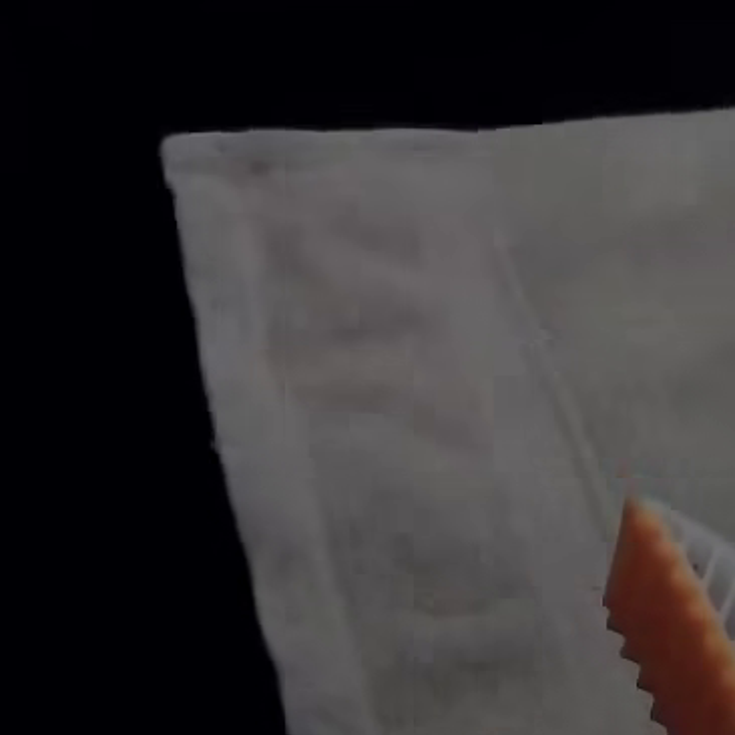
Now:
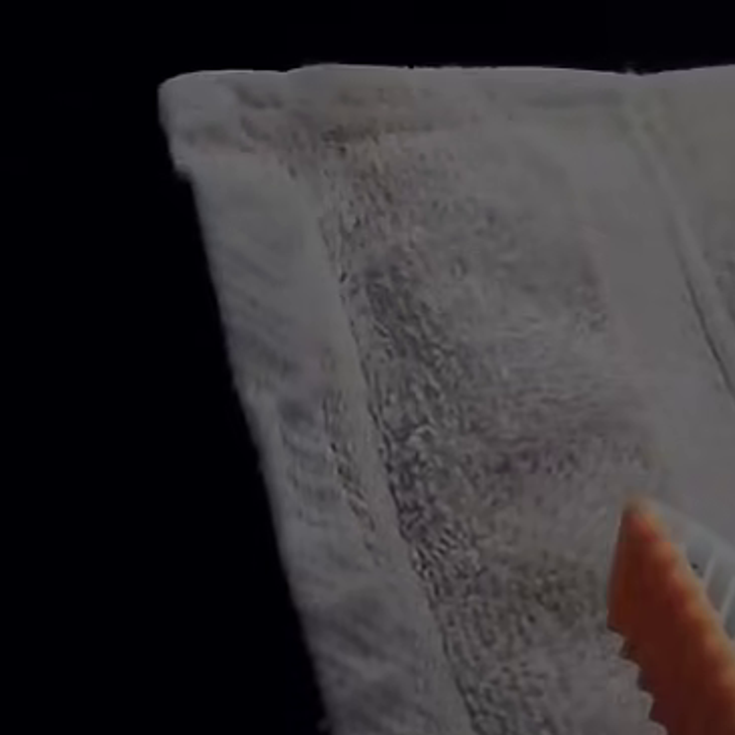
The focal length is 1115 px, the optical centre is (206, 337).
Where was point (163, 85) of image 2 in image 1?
[162, 143]
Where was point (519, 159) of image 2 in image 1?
[376, 179]
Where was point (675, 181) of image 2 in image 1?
[486, 191]
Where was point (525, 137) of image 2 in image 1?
[382, 167]
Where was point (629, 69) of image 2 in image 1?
[467, 126]
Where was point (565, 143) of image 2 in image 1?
[409, 170]
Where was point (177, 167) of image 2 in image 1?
[168, 182]
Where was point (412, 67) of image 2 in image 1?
[316, 129]
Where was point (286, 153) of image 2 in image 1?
[231, 176]
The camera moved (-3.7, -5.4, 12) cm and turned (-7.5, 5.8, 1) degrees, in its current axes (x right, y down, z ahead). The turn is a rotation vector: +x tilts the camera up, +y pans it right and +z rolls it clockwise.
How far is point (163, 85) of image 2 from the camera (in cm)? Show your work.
Match in image 1: (162, 143)
Lens distortion: small
With the camera's turn undone = (162, 143) rotated by (7.5, -5.8, -1) degrees = (40, -13)
Disparity in x = 40 - 163 = -123 px
Pixels from centre = 40 - 206 = -166 px
Depth = (focal length × move right - pixels from centre × move ahead) / disparity = (1115 × (-3.7) - (-166) × 12) / (-123) = (-4125.5 - (-1992)) / (-123) = -2133.5 / (-123) = 17.3 cm
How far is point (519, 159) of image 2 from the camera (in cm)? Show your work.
Match in image 1: (376, 179)
Lens distortion: too large to triangulate
Estimated depth ≈ 17.6 cm
